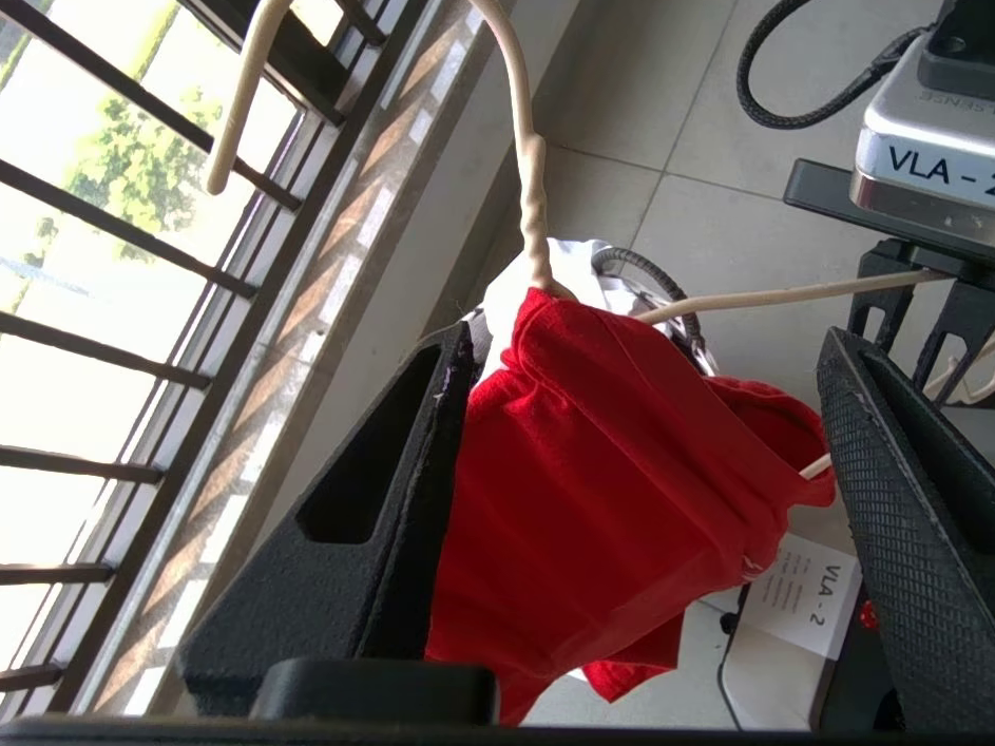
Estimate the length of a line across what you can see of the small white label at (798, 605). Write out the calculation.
Physical size ≈ 10.2 cm
Edge pixels: (786, 640), (821, 545)
Apparent size = √((821 - 786)² + (640 - 545)²) = 101 px
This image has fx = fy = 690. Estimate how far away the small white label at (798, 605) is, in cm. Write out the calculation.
Depth = focal length × physical size / apparent size = 690 × 10.2 / 101 = 69.7 cm
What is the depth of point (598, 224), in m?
1.176
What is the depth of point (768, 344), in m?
1.042
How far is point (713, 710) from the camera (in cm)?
92.9
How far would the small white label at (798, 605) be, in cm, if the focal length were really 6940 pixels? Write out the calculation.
Depth = focal length × physical size / apparent size = 6940 × 10.2 / 101 = 700.9 cm
